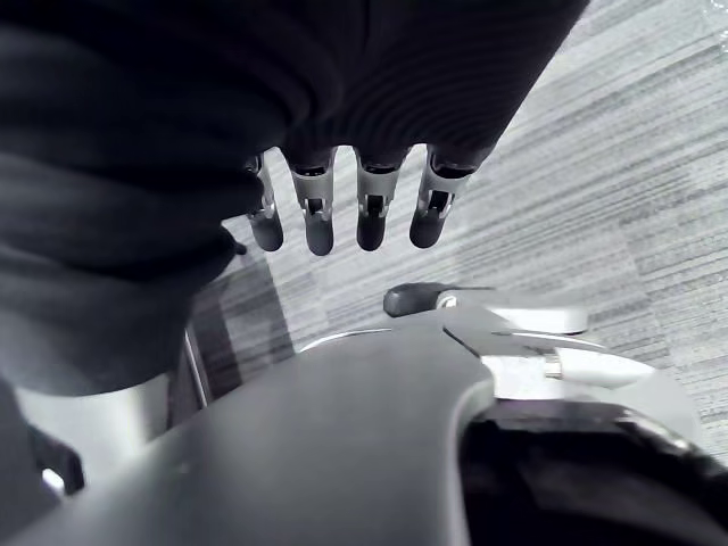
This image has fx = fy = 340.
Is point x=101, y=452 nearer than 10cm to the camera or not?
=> Yes.
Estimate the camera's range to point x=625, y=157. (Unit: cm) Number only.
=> 44.2
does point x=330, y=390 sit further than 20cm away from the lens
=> No.
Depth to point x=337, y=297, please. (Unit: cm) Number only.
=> 62.4
